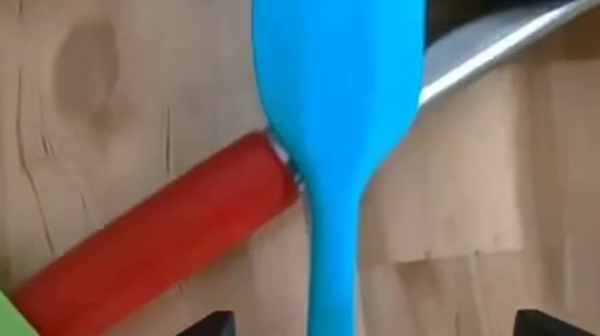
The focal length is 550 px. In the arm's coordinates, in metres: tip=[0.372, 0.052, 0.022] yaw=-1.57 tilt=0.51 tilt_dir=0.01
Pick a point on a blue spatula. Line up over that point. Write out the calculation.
Blue spatula: at (335, 134)
Going straight down, the gripper lands at: (376, 328)
Offset right in the image ≈ -0.010 m
Offset up in the image ≈ 0.043 m
Image right, in the arm's axes = (cos(yaw), sin(yaw)) = (cos(-1.57), sin(-1.57)) = (0.001, -1.000)
Image up, in the arm's axes = (-sin(yaw), cos(yaw)) = (1.000, 0.001)
Move = offset right × image right + offset up × image up = -0.010 × (0.001, -1.000) + 0.043 × (1.000, 0.001) = (0.043, 0.010) m
Goal = tip + move = (0.372, 0.052) + (0.043, 0.010) = (0.415, 0.062) m
Distance to move = √(0.043² + 0.010²) = 0.044 m
Lined up to begin with (within 0.02 m)? 0.044 ≥ 0.02, so no
